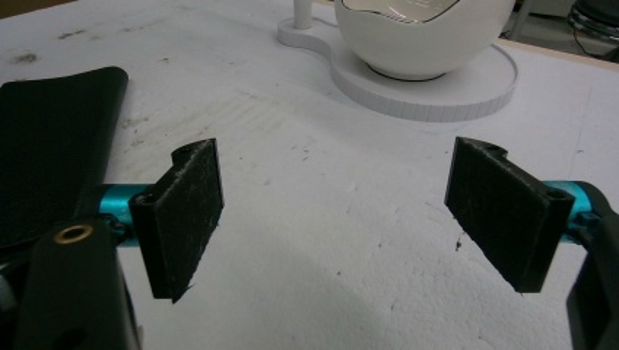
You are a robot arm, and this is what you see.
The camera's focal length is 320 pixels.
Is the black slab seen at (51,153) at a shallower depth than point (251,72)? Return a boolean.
true
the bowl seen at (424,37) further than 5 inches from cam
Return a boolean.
true
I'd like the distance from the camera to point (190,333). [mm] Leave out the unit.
139
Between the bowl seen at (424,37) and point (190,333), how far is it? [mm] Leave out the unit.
224
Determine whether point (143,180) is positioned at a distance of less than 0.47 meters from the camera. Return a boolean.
true
